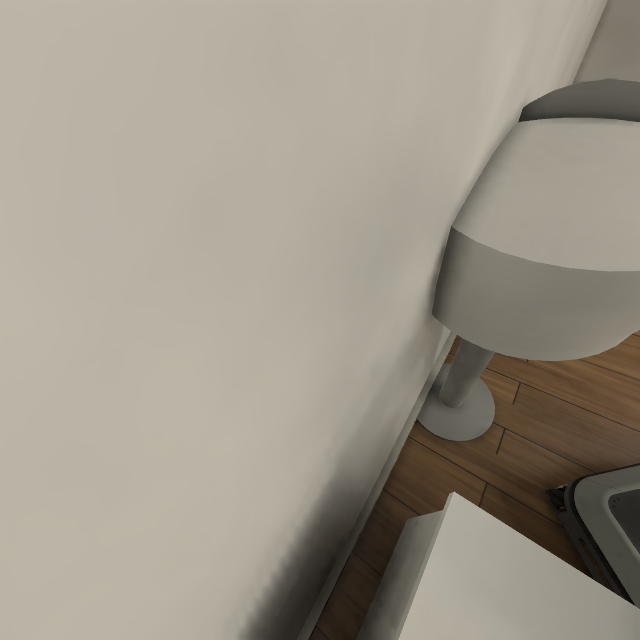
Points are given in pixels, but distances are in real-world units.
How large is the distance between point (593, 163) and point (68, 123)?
61.5cm

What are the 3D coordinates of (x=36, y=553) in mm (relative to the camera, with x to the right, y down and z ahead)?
(-93, 77, 92)

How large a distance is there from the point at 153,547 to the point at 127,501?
0.046 m

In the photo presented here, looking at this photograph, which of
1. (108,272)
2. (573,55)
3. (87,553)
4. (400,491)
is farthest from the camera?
(573,55)

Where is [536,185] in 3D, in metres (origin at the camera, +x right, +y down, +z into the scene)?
(0.328, -0.204, 0.422)

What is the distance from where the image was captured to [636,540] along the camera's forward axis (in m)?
0.757

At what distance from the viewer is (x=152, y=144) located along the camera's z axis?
75 millimetres

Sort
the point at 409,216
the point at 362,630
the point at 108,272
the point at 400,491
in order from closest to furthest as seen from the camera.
the point at 108,272 → the point at 409,216 → the point at 362,630 → the point at 400,491

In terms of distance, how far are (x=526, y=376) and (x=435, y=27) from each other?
149.1cm

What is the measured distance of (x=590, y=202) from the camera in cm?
38.5

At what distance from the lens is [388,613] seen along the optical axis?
46.9 centimetres

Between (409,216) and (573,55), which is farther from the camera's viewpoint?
(573,55)

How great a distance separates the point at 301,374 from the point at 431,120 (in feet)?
0.736

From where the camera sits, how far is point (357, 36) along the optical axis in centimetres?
12.3

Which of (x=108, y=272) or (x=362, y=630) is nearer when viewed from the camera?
(x=108, y=272)

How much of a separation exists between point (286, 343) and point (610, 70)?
3493mm

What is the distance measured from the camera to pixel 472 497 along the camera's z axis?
1069mm

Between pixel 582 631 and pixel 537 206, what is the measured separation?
18.71 inches

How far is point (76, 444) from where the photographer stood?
8.9 cm

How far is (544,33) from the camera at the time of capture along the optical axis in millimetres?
476

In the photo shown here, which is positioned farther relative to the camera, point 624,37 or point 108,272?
point 624,37

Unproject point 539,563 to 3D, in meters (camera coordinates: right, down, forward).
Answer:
(0.217, 0.241, 0.277)

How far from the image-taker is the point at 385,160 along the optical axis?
7.30 inches
